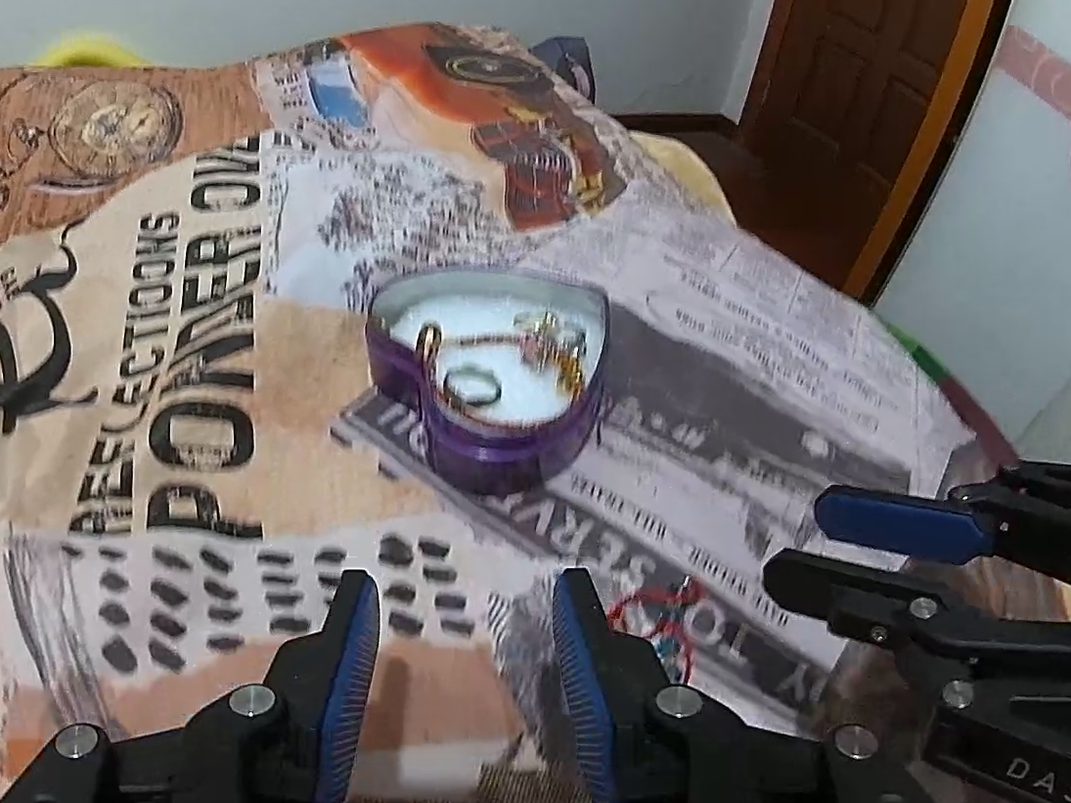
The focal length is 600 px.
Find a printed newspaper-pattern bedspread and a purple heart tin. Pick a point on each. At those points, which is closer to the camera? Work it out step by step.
Printed newspaper-pattern bedspread: at (126, 448), depth: about 19.7 cm
Purple heart tin: at (523, 337), depth: about 24.3 cm
Comparison: 19.7 < 24.3
Closer: printed newspaper-pattern bedspread
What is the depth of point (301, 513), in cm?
20.6
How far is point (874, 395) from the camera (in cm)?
26.4
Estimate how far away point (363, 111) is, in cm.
54.5
